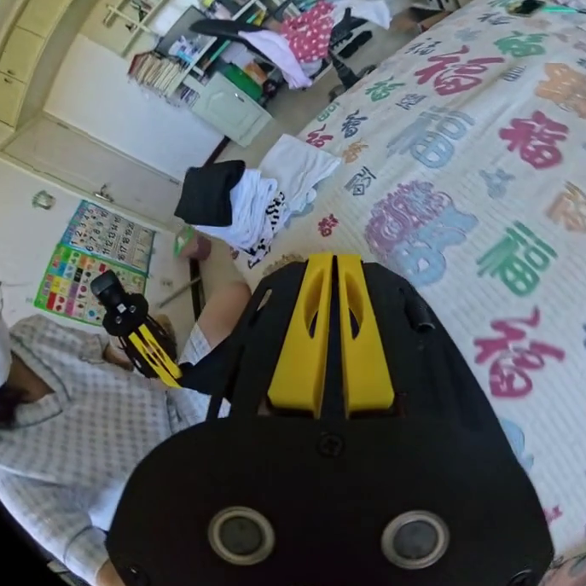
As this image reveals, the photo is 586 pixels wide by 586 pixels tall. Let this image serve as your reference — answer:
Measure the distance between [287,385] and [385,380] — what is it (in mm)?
28

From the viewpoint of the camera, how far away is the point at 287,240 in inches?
20.91

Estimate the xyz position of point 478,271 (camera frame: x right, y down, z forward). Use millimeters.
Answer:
(241, -22, 249)

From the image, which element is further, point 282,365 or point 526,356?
point 526,356

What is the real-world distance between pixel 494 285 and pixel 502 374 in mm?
114

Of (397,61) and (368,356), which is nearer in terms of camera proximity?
(368,356)

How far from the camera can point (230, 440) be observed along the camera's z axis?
5.2 centimetres

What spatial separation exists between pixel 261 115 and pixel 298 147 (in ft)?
5.518

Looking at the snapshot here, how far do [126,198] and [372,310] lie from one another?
8.137 feet

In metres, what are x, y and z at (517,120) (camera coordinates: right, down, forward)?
(0.361, -0.277, 0.203)

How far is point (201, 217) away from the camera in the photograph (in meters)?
0.522

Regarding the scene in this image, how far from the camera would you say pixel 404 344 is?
7.1 cm

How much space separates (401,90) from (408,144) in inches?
8.14

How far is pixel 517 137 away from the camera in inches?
8.13

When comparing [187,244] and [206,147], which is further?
[206,147]

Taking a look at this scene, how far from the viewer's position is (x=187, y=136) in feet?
6.775

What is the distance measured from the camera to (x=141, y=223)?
5.896 feet

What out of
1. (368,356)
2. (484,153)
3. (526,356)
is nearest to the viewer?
(368,356)

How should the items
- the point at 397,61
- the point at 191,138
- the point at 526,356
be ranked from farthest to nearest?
1. the point at 191,138
2. the point at 397,61
3. the point at 526,356

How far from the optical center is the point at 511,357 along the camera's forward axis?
0.666ft

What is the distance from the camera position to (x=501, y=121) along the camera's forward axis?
0.224 metres

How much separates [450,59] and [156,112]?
2525 millimetres

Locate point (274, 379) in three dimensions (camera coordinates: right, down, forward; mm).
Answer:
(-6, 25, 69)
